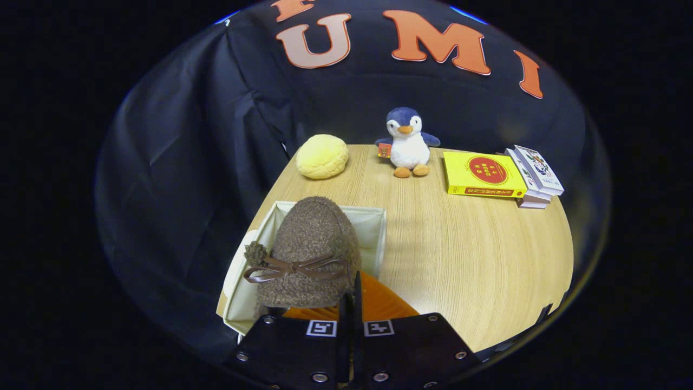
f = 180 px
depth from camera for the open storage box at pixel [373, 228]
0.272 metres or so.
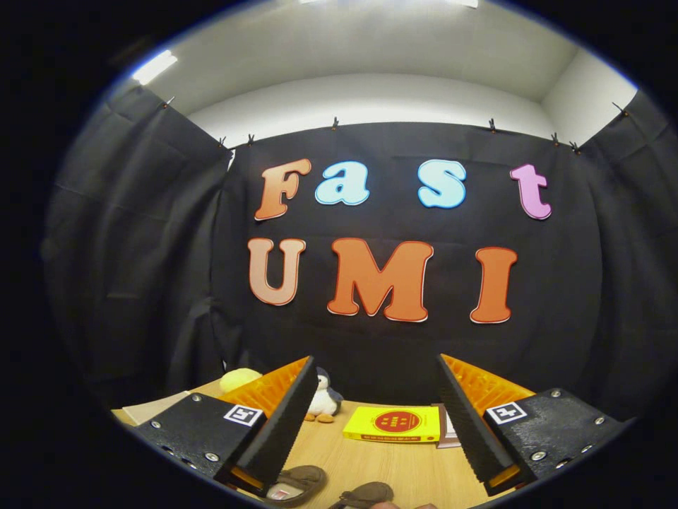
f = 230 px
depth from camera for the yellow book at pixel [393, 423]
0.455 metres or so.
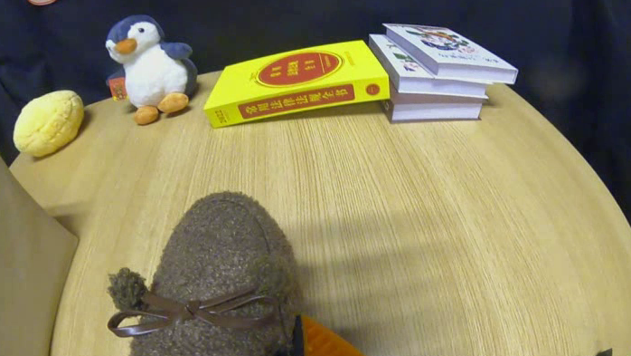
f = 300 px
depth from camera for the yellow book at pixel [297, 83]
0.394 metres or so.
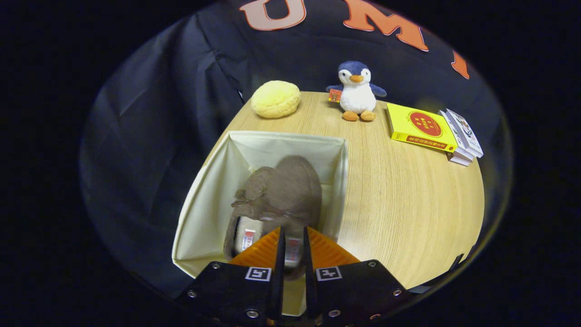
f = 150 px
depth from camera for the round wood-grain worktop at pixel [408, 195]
0.292 metres or so.
